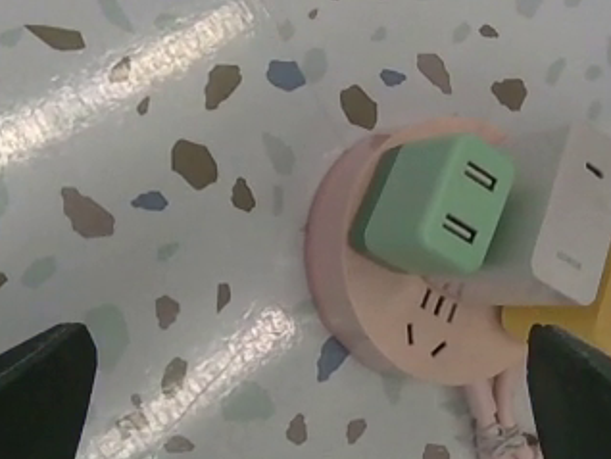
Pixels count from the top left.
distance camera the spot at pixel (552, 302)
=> 23.2 cm
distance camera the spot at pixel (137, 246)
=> 25.6 cm
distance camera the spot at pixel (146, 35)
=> 26.0 cm
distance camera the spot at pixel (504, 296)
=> 24.5 cm
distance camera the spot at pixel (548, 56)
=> 33.7 cm
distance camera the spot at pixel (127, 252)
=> 25.5 cm
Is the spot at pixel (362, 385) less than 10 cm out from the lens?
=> no
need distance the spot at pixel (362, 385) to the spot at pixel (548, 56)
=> 17.3 cm
